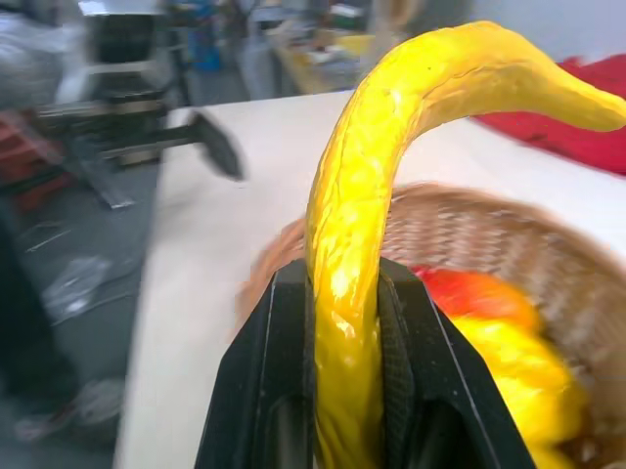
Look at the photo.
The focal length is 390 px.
Camera distance of the spot at pixel (427, 274) in centimetres? Digits only.
26.1
Does the gap between the lens and the spot at pixel (81, 139) exceed 10 centimeters? (Y/N)
Y
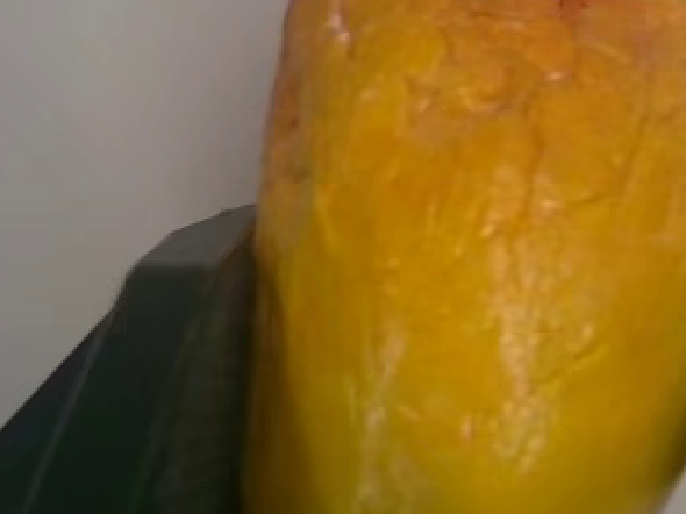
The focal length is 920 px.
Camera distance of the spot at pixel (624, 291) in centimetres? Digits only.
7.1
Does the gap between the lens and the spot at pixel (412, 426) exceed 4 centimeters? (Y/N)
Y
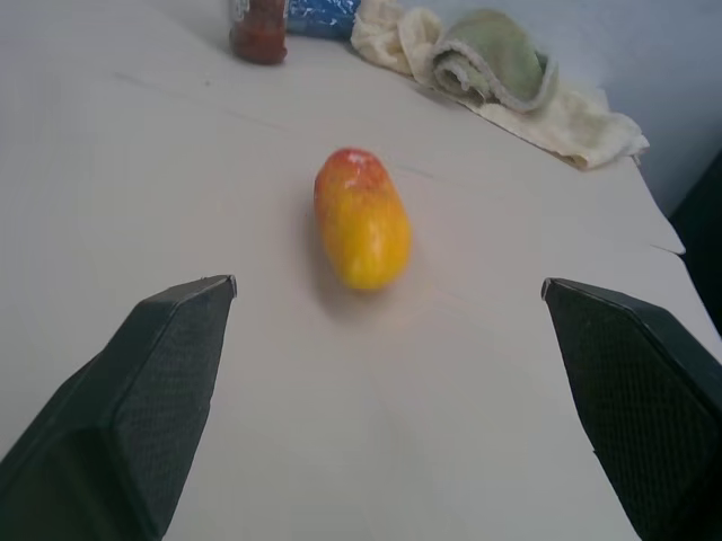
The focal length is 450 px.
Camera distance of the spot at pixel (263, 118) in centimetres? Digits only.
38.2
Does the gap between the lens and the spot at pixel (521, 79) exceed 30 centimeters? (Y/N)
Y
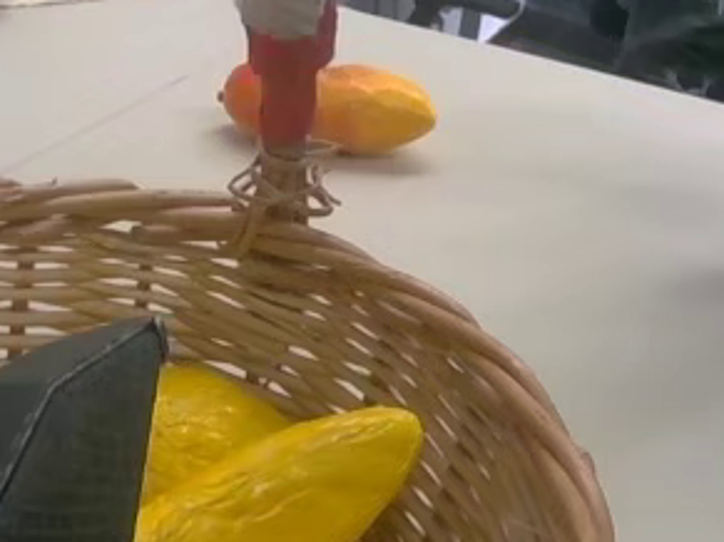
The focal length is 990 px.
Camera distance of the spot at pixel (471, 341) in centimetres? Digits only.
23.4
Does the gap between the lens and the spot at pixel (58, 331) exceed 15 centimeters? (Y/N)
Y
